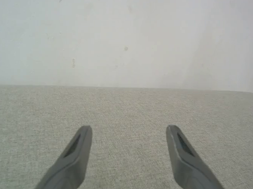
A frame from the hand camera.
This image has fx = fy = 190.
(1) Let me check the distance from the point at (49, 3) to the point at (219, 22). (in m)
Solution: Roughly 0.461 m.
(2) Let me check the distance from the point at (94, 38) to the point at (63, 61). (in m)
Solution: Roughly 0.092 m.
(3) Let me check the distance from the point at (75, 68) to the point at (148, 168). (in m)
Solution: Roughly 0.356 m.
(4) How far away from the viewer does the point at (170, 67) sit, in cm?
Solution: It's 57.6 cm away.
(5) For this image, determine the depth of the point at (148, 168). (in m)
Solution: 0.189 m from the camera.
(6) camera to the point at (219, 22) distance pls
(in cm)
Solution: Around 55.4 cm.
